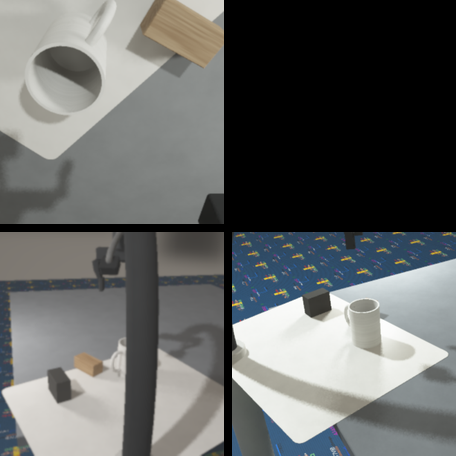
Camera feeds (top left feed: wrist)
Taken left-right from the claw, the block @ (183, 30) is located 8.7cm to the right.
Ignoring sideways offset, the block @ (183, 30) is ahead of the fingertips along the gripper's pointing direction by 20.2cm.
